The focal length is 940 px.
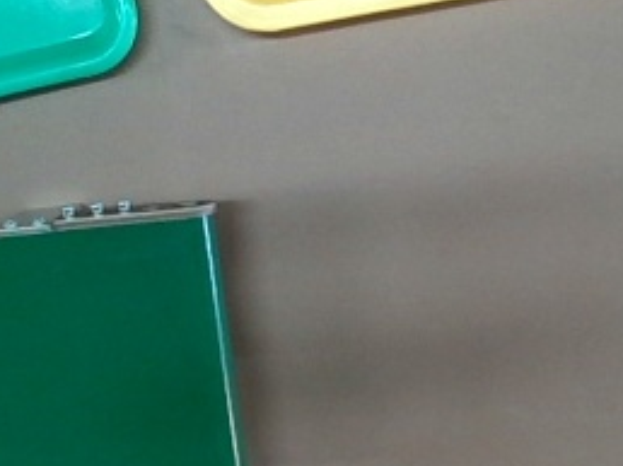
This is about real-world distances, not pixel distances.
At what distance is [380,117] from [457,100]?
4.4 centimetres

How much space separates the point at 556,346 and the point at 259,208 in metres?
0.195

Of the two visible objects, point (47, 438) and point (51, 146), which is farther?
point (51, 146)

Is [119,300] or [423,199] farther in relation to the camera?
[423,199]

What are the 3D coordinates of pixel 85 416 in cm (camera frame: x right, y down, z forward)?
(-12.1, 9.9, 50.0)

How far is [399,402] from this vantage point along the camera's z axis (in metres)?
0.565

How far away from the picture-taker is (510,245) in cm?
54.3

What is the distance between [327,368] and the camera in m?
0.562

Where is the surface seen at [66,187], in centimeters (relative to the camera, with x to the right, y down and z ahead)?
(-14.1, -2.6, 54.5)

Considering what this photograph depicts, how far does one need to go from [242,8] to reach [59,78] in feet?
0.348

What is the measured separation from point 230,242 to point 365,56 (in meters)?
0.131

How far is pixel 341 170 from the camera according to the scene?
538 mm

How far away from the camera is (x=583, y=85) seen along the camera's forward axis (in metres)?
0.523

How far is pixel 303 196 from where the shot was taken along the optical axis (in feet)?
1.777

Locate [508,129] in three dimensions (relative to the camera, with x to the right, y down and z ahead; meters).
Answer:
(0.111, -0.058, 0.529)

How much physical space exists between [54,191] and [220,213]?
0.317ft

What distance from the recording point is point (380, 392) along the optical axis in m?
0.565

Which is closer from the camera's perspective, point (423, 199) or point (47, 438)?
point (47, 438)

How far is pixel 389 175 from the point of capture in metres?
0.537

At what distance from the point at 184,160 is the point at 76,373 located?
0.134 meters

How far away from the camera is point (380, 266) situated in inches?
21.59
